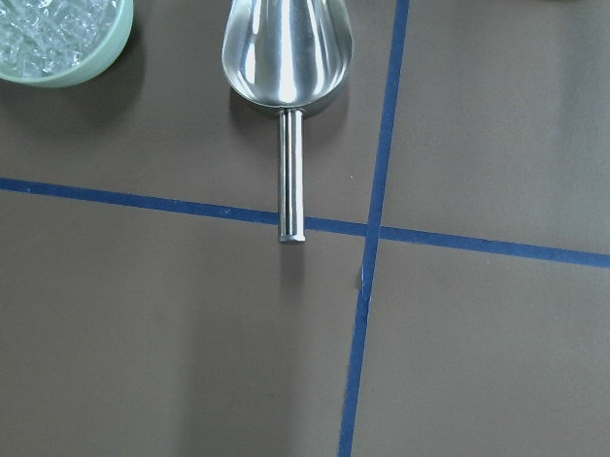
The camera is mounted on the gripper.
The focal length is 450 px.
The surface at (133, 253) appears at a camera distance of 14.4 in.
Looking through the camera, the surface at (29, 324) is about 14.5 in away.
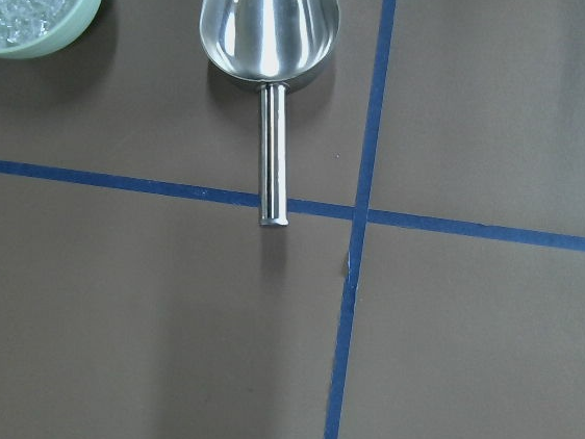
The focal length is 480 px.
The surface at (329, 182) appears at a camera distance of 14.1 in.
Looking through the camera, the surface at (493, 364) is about 13.6 in away.
